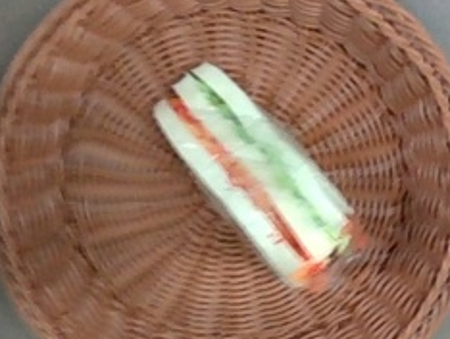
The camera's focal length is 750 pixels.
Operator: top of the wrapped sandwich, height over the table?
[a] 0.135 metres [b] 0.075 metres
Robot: a
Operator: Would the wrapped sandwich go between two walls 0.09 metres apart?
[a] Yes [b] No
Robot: a
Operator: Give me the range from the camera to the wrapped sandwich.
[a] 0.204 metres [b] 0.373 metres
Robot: b
